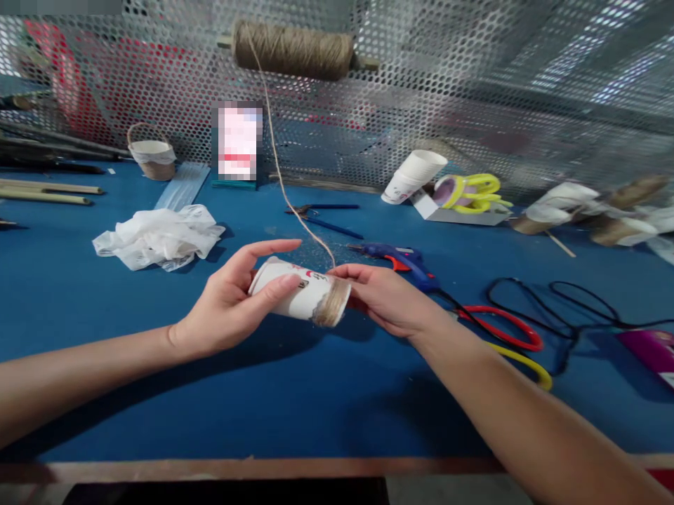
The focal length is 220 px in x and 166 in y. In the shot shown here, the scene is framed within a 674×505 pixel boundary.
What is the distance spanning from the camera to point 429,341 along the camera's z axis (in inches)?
8.55

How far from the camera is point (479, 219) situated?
1.813 feet

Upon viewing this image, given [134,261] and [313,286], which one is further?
[134,261]

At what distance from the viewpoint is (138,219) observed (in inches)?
9.26

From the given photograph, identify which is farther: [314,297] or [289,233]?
[289,233]

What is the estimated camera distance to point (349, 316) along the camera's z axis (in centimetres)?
27.6

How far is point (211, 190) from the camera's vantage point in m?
0.388

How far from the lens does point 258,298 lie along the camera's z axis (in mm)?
153

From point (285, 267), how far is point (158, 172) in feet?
1.312

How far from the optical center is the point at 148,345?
13.1cm

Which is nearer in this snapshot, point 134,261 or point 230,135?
point 134,261

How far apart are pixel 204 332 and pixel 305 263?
208mm

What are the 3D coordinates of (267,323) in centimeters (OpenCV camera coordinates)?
(-8.1, 10.8, 24.7)

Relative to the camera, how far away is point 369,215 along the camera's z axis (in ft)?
1.607

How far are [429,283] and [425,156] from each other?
1.062 feet

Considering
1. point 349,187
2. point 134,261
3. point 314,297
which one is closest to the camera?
point 314,297

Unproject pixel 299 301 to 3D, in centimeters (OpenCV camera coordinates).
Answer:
(-3.1, 5.1, 17.4)

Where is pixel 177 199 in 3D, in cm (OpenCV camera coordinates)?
(-28.3, -12.8, 34.2)

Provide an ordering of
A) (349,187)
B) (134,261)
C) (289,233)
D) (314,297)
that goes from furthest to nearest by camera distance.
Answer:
(349,187) > (289,233) > (134,261) > (314,297)

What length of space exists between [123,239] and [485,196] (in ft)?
2.005

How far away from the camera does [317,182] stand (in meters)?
0.532

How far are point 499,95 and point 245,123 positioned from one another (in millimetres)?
436

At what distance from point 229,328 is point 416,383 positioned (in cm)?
23.1
